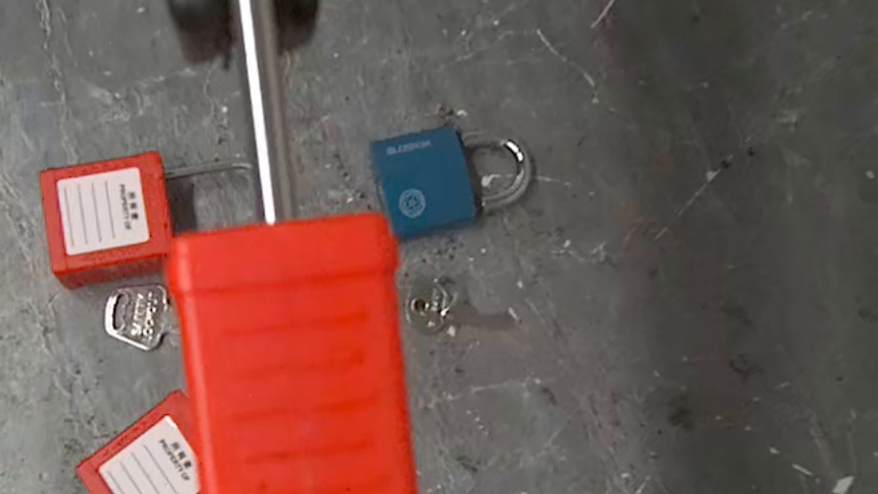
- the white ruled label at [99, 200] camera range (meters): 0.333
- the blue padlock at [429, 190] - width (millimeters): 37
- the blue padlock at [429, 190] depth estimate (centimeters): 34.9
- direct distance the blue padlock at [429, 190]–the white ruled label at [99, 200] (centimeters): 12.4
